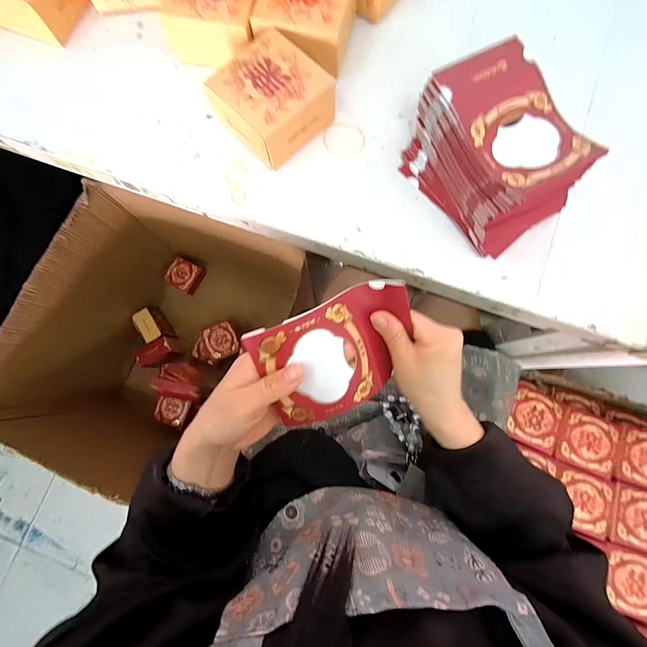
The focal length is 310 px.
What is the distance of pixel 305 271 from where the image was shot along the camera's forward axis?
0.641m

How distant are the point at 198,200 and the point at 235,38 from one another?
0.603ft

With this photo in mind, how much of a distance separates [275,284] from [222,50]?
794 millimetres

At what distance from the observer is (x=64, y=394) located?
818 mm

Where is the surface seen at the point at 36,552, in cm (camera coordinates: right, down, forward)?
(-93.3, 74.3, 101.0)

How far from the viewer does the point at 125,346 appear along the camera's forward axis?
0.997 metres

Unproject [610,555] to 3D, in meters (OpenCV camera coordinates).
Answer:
(0.510, 0.413, 0.552)

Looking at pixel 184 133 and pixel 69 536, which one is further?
pixel 69 536

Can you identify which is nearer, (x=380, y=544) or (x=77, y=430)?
(x=380, y=544)

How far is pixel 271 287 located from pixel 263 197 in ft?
2.584

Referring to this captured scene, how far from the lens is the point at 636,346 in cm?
31.7

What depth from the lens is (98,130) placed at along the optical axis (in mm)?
383

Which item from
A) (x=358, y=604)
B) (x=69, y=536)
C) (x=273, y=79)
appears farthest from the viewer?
(x=69, y=536)

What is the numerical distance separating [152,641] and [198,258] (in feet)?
3.337

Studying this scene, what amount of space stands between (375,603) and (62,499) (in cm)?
126.5

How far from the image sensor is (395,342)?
0.269 meters

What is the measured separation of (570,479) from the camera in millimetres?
569

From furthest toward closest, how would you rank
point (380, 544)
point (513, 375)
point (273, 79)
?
point (513, 375), point (273, 79), point (380, 544)

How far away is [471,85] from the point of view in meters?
0.296

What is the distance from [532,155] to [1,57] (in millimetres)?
650

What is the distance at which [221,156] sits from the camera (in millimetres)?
364

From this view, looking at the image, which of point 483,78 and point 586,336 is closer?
point 483,78

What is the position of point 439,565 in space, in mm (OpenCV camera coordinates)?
(95, 198, 254)
